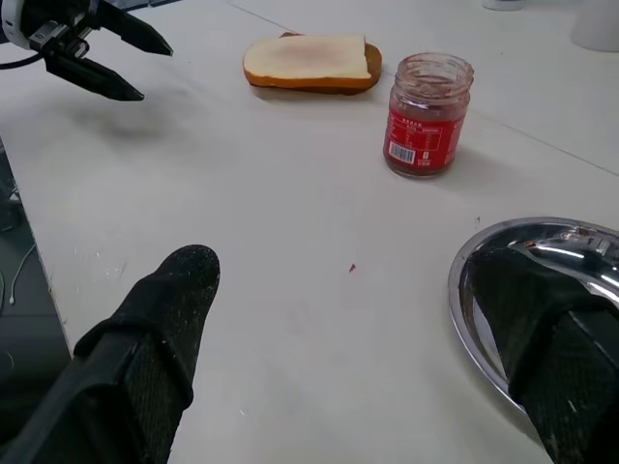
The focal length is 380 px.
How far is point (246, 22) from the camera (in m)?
0.572
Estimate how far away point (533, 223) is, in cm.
24.3
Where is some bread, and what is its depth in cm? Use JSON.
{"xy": [346, 79], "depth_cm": 39.4}
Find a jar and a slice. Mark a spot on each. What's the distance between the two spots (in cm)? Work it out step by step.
Jar: at (430, 92), depth: about 25.9 cm
Slice: at (291, 62), depth: about 42.0 cm
Difference in the image plane: about 13.6 cm
Depth difference = 42.0 - 25.9 = 16.1 cm
Total distance = sqrt(difference in the image plane^2 + depth difference^2) = sqrt(13.6^2 + 16.1^2) = 21.1 cm
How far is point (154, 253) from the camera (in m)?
0.264
